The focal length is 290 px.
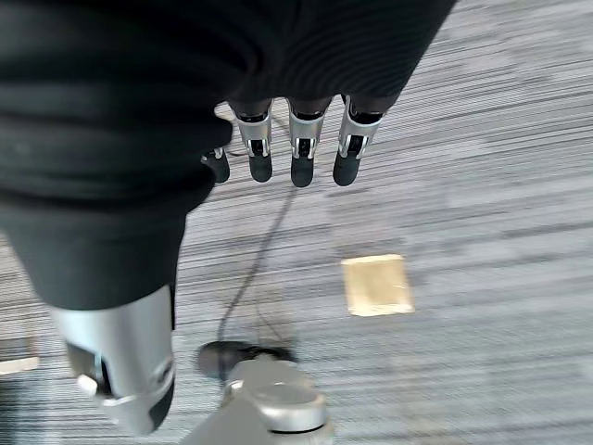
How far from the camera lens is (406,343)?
537 millimetres

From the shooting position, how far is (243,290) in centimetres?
59.0

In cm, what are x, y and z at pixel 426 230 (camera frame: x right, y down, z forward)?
(28.0, -1.2, 56.7)

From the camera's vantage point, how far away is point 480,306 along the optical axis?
533mm

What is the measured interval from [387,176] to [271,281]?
1.046ft

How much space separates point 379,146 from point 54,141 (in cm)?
64.3

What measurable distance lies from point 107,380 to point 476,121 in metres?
0.73

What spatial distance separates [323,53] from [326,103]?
5.9cm

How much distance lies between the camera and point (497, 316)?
52.6 cm

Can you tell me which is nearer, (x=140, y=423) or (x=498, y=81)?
(x=140, y=423)

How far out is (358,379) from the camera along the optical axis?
536mm

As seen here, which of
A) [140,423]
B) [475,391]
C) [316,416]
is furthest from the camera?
[475,391]

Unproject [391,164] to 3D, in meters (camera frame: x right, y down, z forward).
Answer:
(0.225, -0.148, 0.601)

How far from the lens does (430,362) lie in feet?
1.73

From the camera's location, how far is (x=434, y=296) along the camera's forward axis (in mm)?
545

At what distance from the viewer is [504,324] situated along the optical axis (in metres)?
0.52

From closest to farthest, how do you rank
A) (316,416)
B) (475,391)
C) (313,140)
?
(313,140) → (316,416) → (475,391)

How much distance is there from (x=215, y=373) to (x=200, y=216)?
1.044 feet

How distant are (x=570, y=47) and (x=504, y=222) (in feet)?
1.32

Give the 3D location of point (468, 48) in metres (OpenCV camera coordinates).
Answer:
(0.396, -0.399, 0.620)

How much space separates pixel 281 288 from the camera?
22.86 inches

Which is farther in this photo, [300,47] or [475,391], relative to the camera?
[475,391]

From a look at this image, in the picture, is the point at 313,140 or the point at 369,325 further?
the point at 369,325
